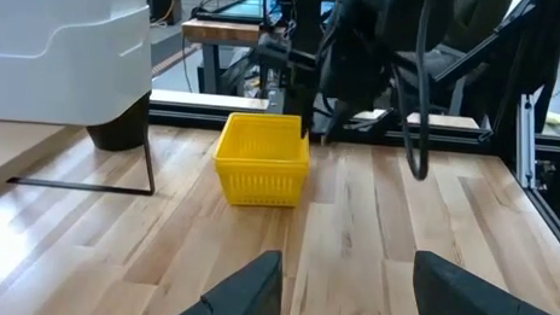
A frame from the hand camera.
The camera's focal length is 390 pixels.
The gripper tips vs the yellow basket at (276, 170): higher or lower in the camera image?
Lower
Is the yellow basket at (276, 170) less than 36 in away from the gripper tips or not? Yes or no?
Yes
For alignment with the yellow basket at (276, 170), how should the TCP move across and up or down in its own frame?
Left: 2.4 in, down: 2.6 in
